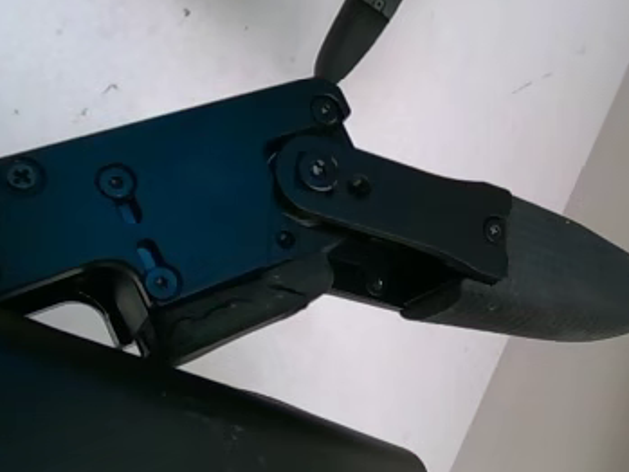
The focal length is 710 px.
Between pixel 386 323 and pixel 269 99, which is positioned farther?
pixel 386 323

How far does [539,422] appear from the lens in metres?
0.942

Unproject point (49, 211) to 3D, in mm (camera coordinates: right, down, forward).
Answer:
(-29, -3, 80)

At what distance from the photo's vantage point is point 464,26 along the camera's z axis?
515 mm

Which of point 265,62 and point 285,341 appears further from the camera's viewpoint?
point 285,341

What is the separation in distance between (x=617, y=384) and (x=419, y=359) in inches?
19.26

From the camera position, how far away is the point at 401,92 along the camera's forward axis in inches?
18.23

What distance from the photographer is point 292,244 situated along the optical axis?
0.092 m

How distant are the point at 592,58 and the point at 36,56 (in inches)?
26.80

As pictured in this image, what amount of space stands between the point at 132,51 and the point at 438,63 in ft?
0.878

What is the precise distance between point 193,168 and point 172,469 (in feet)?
0.125

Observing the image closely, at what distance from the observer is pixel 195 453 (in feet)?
0.218

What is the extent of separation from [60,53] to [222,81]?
0.275ft

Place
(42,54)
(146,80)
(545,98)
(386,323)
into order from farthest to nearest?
(545,98), (386,323), (146,80), (42,54)

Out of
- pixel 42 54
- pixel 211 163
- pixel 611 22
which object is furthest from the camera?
pixel 611 22

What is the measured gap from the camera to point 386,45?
437mm

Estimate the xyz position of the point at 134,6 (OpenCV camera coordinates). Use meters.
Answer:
(-0.069, -0.088, 0.285)

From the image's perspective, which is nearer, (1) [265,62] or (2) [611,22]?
(1) [265,62]

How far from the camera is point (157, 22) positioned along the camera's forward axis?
0.295 metres

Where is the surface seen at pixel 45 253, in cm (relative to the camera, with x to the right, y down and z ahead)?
(-2.9, 0.2, 7.9)

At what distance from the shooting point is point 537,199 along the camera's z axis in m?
0.734

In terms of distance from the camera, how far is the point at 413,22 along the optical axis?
1.504 feet

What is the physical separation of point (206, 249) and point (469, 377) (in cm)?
65.6
